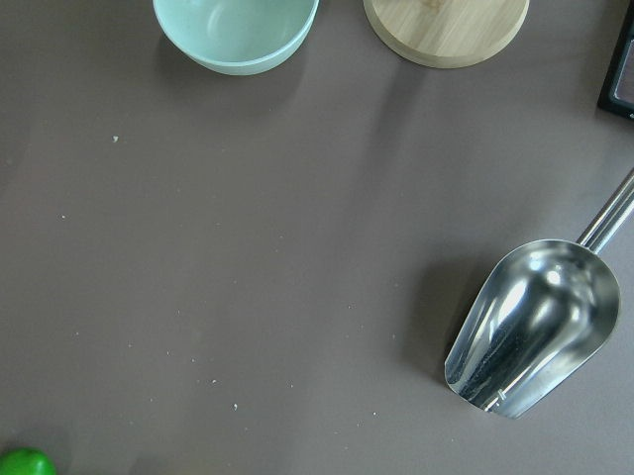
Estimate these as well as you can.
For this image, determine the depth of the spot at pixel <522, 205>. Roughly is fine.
approx. 393mm
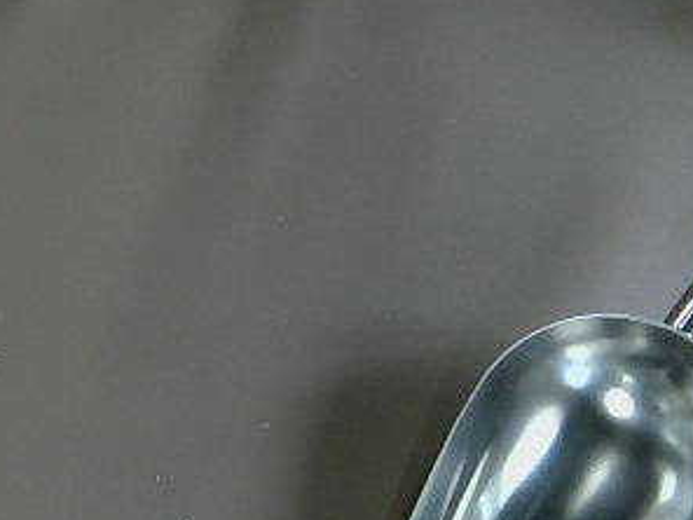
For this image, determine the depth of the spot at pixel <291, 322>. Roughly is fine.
approx. 403mm
